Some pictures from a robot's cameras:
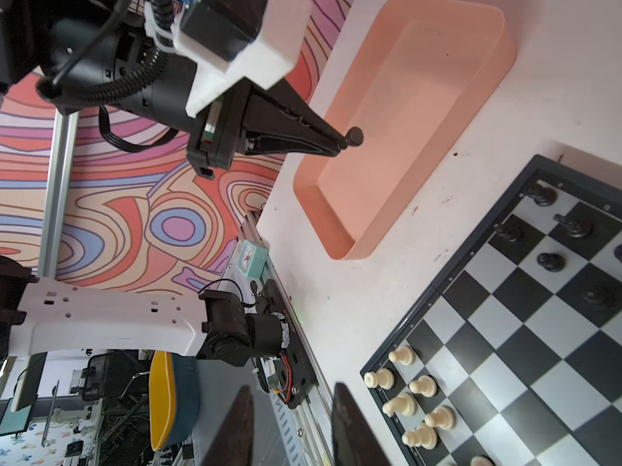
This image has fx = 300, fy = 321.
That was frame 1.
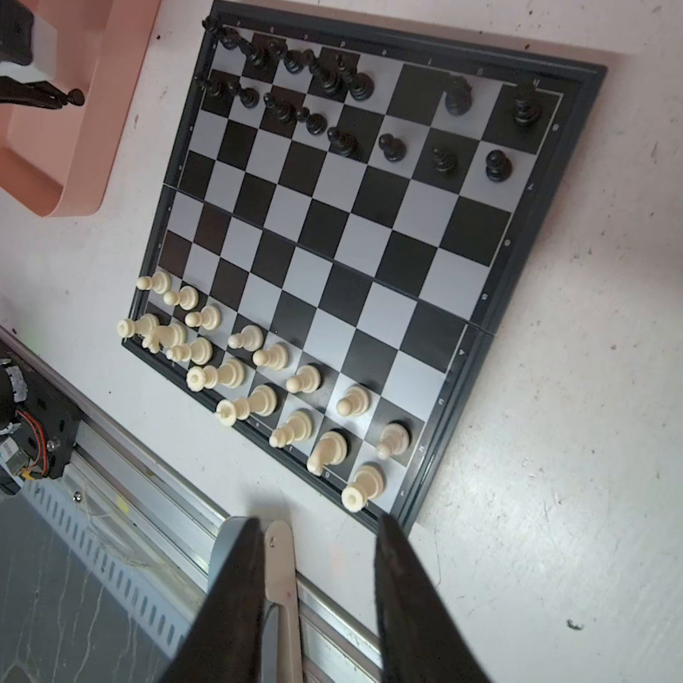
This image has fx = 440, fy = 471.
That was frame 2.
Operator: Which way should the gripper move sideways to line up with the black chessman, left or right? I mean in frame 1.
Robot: right
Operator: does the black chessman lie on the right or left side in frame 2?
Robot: right
